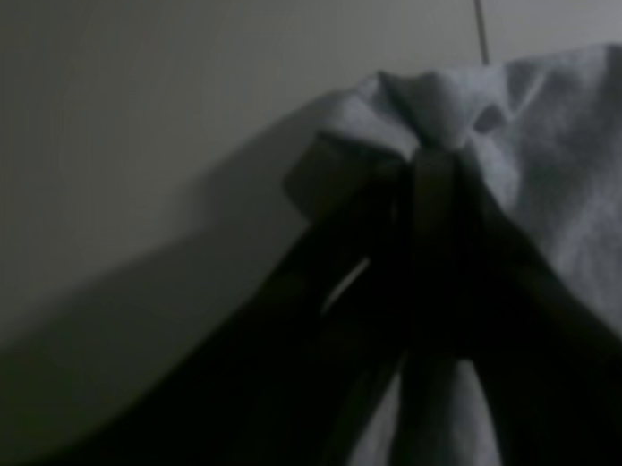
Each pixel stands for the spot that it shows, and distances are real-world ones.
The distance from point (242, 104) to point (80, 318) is 5.9 centimeters.
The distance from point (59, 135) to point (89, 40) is 2.2 centimeters.
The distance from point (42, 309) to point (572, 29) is 14.4 centimeters.
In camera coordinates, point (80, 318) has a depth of 12.1 centimeters.
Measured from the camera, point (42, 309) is 12.1 centimeters away.
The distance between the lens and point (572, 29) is 11.6 centimeters.
